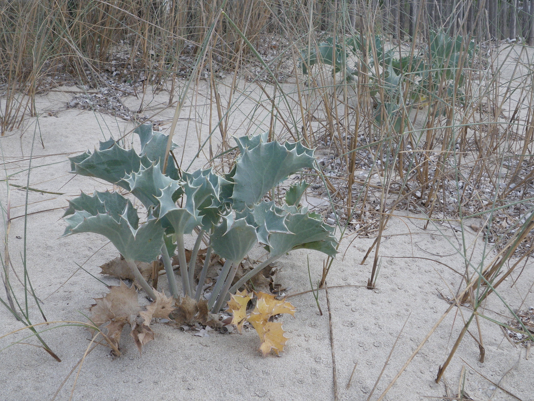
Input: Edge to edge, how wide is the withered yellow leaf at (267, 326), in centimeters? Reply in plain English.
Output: The withered yellow leaf at (267, 326) is approximately 7 cm in width.
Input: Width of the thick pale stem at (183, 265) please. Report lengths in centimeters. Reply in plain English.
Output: From the image, the width of the thick pale stem at (183, 265) is estimated at 1 cm.
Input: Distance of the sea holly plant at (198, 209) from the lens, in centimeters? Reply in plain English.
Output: The distance from the camera to the sea holly plant at (198, 209) is 72 cm.
